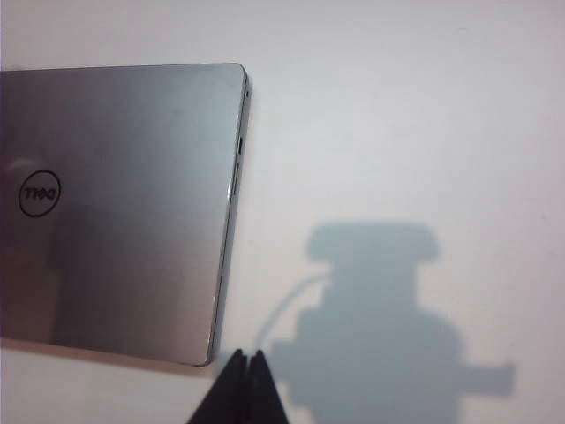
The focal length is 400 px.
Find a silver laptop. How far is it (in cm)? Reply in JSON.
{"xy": [122, 156], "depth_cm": 31.9}
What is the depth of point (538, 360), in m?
0.25
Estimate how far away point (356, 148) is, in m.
0.30
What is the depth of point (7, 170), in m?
0.34
